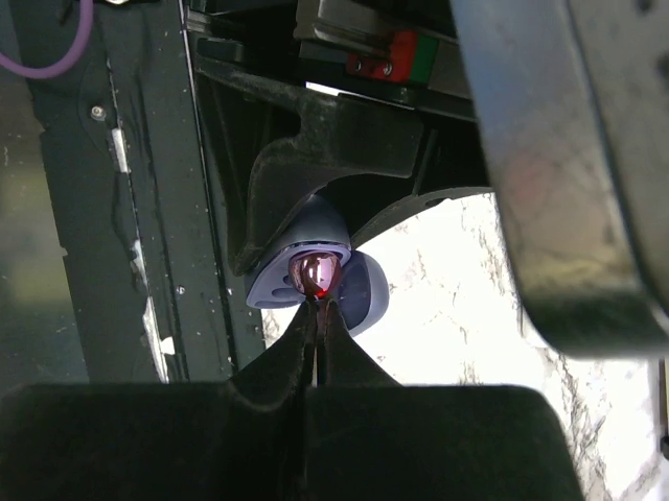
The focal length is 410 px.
The distance from the camera to point column 623, row 428 is 46.8 cm.
Of point column 245, row 71 and point column 176, row 65, the more remote from the camera is point column 176, row 65.
Point column 201, row 196 is more remote from the camera than point column 258, row 196 by 23.9 cm.
The Euclidean distance from point column 623, row 428 to point column 245, row 71 measures 56.5 cm.
Measured from the camera, the closer of point column 195, row 151 and point column 230, row 152 is point column 230, row 152.
The actual distance between point column 230, row 152 and point column 201, row 196 is close to 23.5 cm.
As the crow flies, point column 176, row 65 to point column 258, row 196 is 28.7 cm.
